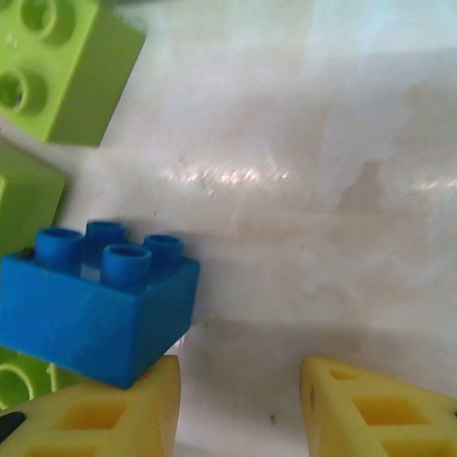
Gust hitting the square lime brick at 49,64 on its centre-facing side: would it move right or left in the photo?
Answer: left
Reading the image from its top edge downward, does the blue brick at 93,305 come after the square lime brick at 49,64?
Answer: yes
